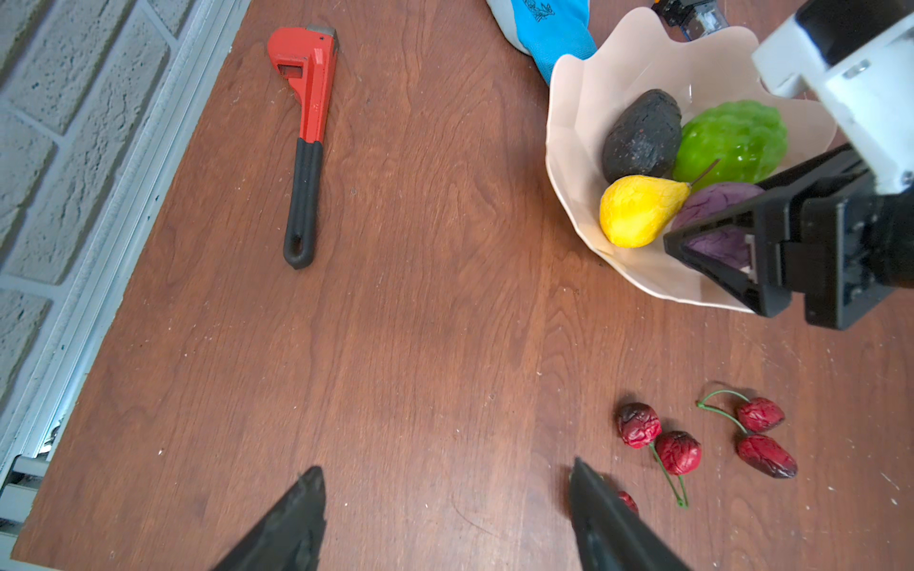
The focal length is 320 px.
**Scrolling through this picture from its upper end, which of the dark avocado or the purple lumpy fruit at (721, 244) do you come across first?**
the dark avocado

**After a quarter turn clockwise of the image, which of the purple lumpy fruit at (721, 244) or the dark avocado lies closer to the right edge?**
the dark avocado

**Which side of the dark avocado do I nudge, left or right, so it ends up closer to the middle of the image?**
right

